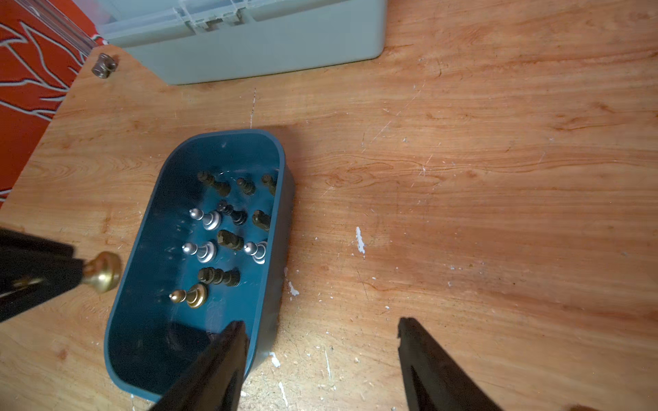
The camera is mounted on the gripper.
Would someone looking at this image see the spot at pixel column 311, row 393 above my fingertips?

no

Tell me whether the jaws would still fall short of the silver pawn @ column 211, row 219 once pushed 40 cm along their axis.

no

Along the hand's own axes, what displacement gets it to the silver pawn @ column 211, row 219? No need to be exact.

left 15 cm, down 7 cm and forward 20 cm

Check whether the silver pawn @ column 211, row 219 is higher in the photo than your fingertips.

yes

